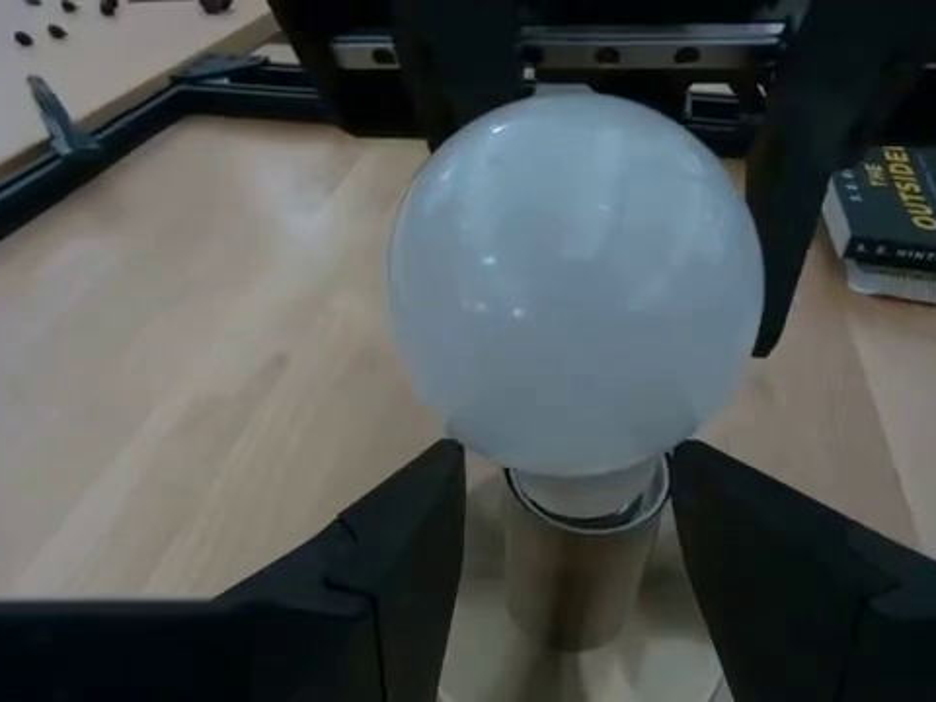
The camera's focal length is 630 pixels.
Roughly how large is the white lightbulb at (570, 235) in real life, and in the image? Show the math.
True size ≈ 5.7 cm
Edge pixels: (555, 97), (597, 475)
Size in the image = √((597 − 555)² + (475 − 97)²) = 380 px
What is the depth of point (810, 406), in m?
0.271
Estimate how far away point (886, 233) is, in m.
0.325
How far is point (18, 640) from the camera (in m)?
0.035
